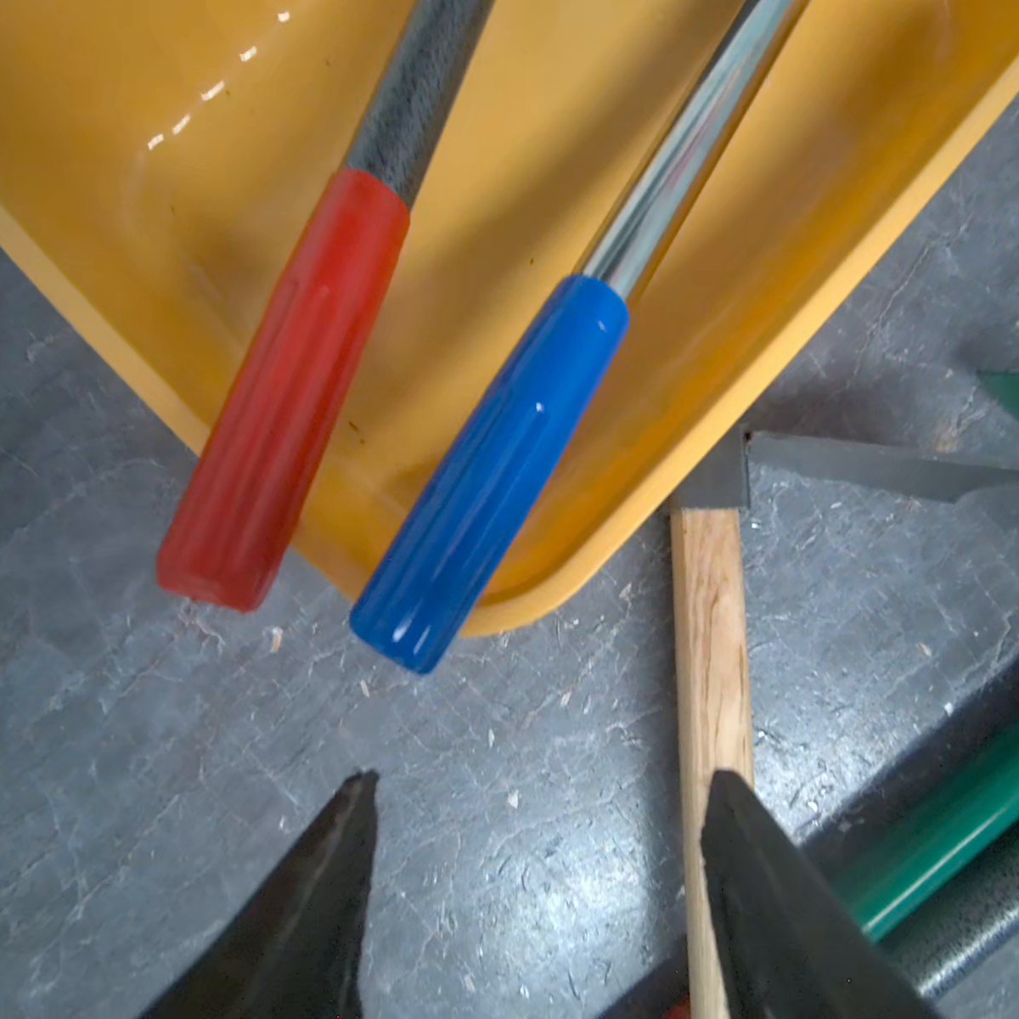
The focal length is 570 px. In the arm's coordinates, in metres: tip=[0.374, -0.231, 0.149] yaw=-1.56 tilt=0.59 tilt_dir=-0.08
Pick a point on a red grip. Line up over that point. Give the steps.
Red grip: at (239, 511)
Spot straight below the gripper: (515, 672)
Offset right in the picture ≈ -0.066 m
Offset up in the picture ≈ 0.052 m
Picture right, in the arm's axes = (cos(yaw), sin(yaw)) = (cos(-1.56), sin(-1.56)) = (0.011, -1.000)
Picture up, in the arm's axes = (-sin(yaw), cos(yaw)) = (1.000, 0.011)
Move = offset right × picture right + offset up × picture up = -0.066 × (0.011, -1.000) + 0.052 × (1.000, 0.011) = (0.051, 0.067) m
Target = tip + move = (0.374, -0.231) + (0.051, 0.067) = (0.425, -0.164) m
Length of the move = √(0.051² + 0.067²) = 0.084 m
Already lined up (within 0.02 m)? 0.084 ≥ 0.02, so no
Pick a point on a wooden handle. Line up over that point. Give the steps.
Wooden handle: at (709, 578)
Spot straight below the gripper: (515, 672)
Offset right in the picture ≈ 0.069 m
Offset up in the picture ≈ 0.036 m
Picture right, in the arm's axes = (cos(yaw), sin(yaw)) = (cos(-1.56), sin(-1.56)) = (0.011, -1.000)
Picture up, in the arm's axes = (-sin(yaw), cos(yaw)) = (1.000, 0.011)
Move = offset right × picture right + offset up × picture up = 0.069 × (0.011, -1.000) + 0.036 × (1.000, 0.011) = (0.037, -0.069) m
Target = tip + move = (0.374, -0.231) + (0.037, -0.069) = (0.411, -0.300) m
Length of the move = √(0.037² + (-0.069)²) = 0.078 m
Already lined up (within 0.02 m)? 0.078 ≥ 0.02, so no
